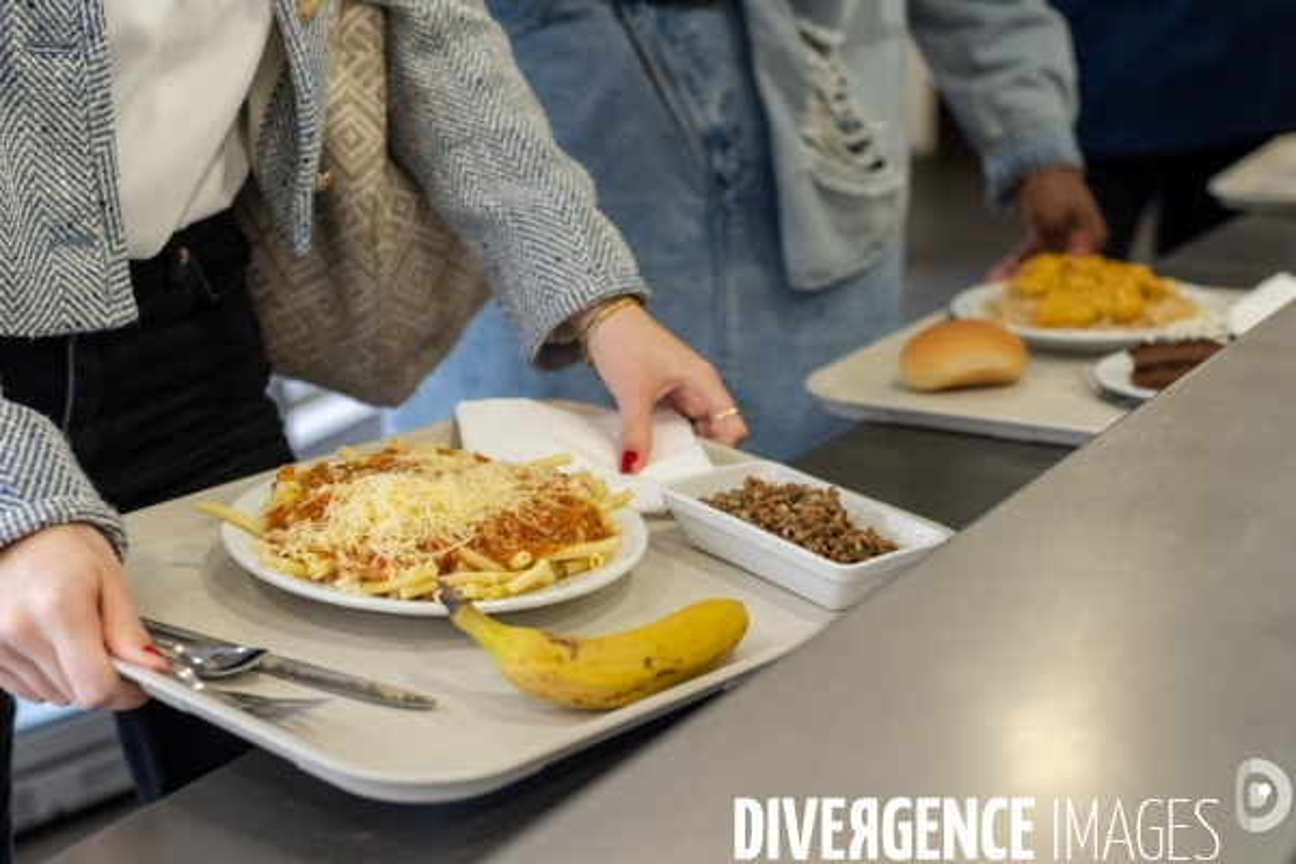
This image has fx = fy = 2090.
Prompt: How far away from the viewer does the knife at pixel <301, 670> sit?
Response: The knife at pixel <301, 670> sits about 111.8 centimetres away.

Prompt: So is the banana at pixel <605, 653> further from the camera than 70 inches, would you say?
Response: No

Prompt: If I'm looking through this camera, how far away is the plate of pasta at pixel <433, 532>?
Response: About 122.2 centimetres from the camera.

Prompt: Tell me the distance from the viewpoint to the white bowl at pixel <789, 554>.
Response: About 123.0 centimetres.

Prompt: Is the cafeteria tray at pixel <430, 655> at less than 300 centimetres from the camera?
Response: Yes

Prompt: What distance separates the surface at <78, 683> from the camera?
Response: It's roughly 109.4 centimetres from the lens.

